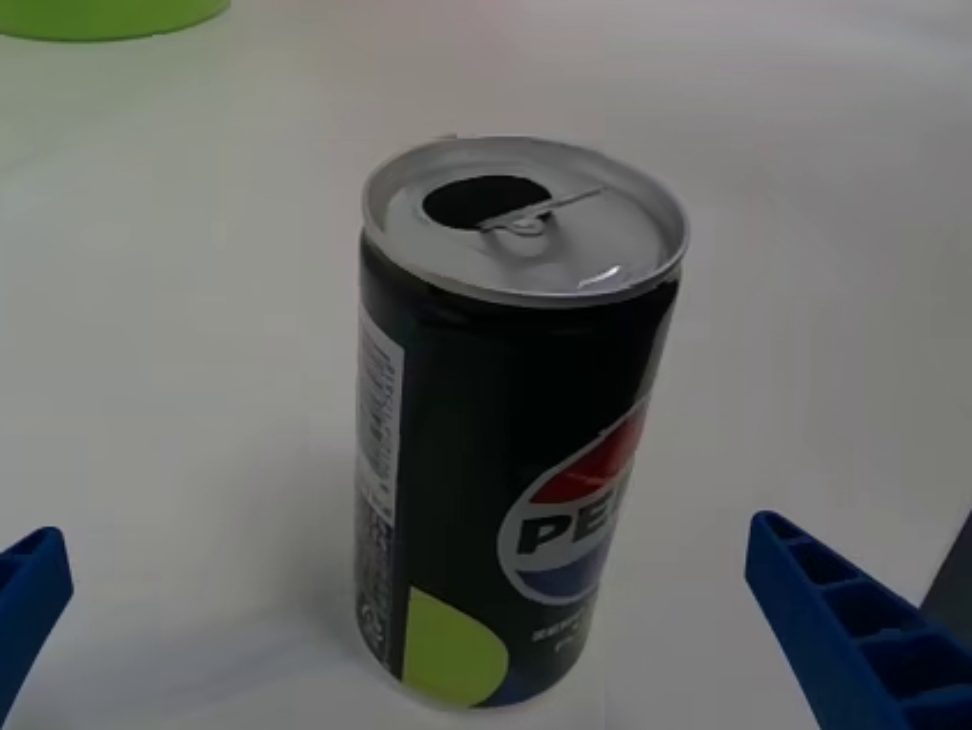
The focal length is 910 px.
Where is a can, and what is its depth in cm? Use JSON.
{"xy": [511, 340], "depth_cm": 13.1}
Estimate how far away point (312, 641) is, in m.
0.20
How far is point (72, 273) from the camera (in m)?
0.30
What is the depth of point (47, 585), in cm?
14.0
